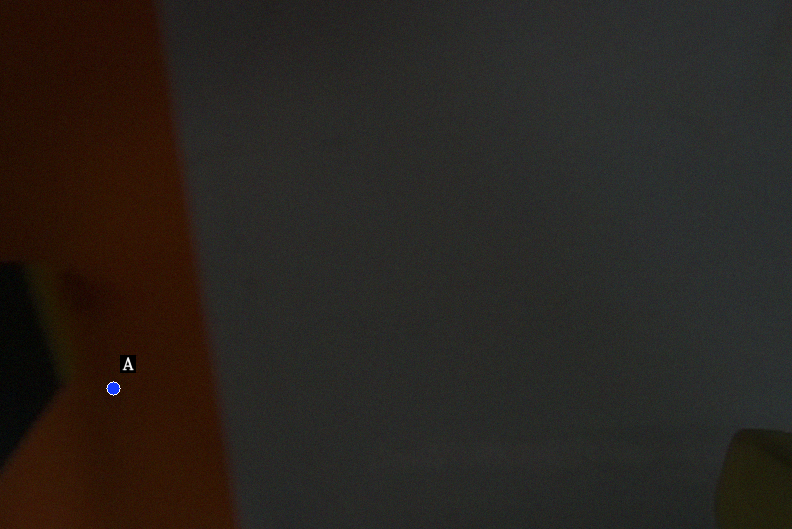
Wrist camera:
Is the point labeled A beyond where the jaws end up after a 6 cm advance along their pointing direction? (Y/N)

Y

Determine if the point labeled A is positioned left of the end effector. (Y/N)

Y

